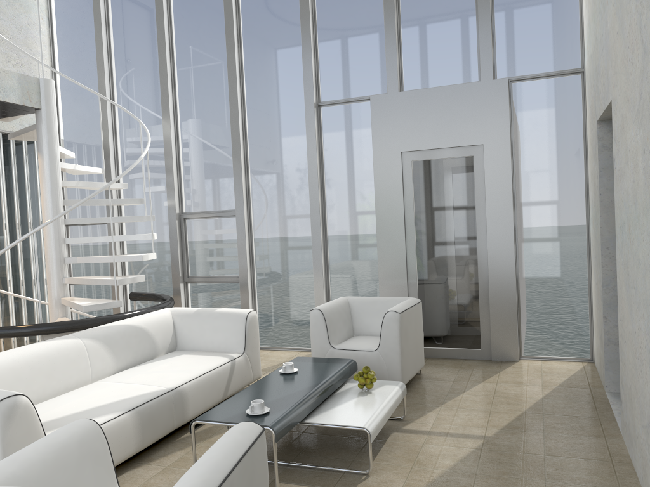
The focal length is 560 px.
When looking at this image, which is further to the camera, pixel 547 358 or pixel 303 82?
pixel 303 82

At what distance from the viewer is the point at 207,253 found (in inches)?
263

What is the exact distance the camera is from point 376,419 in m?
3.31

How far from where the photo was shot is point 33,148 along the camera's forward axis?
708 centimetres

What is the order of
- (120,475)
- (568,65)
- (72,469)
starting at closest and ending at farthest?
1. (72,469)
2. (120,475)
3. (568,65)

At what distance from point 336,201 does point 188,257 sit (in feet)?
6.54

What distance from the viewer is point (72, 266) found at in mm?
7424

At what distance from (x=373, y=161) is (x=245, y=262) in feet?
6.09

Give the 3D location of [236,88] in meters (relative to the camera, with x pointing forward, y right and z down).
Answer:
(6.30, -0.99, -1.74)

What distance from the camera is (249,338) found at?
4.79 meters

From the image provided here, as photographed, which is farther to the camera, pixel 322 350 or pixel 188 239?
pixel 188 239

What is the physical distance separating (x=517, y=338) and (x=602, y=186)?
1.74 m

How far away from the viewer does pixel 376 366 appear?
15.0ft

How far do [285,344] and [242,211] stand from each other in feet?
5.18

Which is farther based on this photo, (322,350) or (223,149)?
(223,149)

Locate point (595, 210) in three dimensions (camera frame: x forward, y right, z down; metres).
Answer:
(4.70, 2.25, -0.27)

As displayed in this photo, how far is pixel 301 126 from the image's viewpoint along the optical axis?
6172 millimetres

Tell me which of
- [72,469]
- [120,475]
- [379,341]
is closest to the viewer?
[72,469]

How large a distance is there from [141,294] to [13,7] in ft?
12.5

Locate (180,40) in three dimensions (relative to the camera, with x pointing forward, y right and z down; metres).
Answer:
(6.66, -1.71, -2.40)

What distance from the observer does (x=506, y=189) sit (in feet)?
17.6

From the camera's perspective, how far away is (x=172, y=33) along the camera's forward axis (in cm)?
669

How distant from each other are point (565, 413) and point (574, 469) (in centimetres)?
91
